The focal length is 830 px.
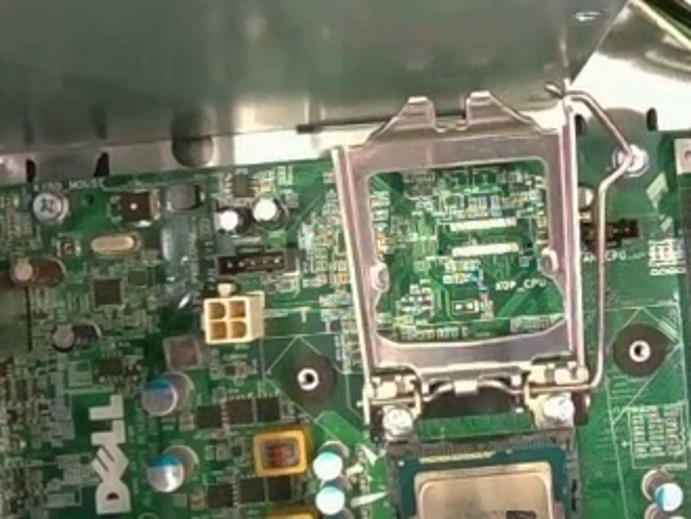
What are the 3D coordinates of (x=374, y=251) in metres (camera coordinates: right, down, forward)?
(0.007, -0.002, 0.178)

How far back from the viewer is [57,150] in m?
0.207

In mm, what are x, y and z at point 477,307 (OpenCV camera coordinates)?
(30, 11, 188)

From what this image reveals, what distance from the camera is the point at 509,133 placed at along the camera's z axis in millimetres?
162

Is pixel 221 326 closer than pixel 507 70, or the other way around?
pixel 507 70

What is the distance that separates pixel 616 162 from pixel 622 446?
0.065m

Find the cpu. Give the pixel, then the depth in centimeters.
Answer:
(461, 501), 18.2 centimeters

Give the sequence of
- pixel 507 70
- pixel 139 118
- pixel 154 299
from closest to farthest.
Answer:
1. pixel 507 70
2. pixel 139 118
3. pixel 154 299

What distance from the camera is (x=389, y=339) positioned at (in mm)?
190

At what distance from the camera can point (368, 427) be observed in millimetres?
191

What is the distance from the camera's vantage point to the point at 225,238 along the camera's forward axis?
0.636 feet

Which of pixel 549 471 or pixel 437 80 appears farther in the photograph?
pixel 549 471

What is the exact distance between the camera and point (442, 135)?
0.163 metres

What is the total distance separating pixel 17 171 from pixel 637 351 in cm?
15.3

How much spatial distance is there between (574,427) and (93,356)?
0.111 meters

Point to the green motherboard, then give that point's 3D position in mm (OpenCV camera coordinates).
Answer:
(122, 354), at (-50, 21, 199)

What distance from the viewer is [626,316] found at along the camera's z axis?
0.604 feet

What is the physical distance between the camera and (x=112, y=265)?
0.199 metres

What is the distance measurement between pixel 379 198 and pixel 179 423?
69mm
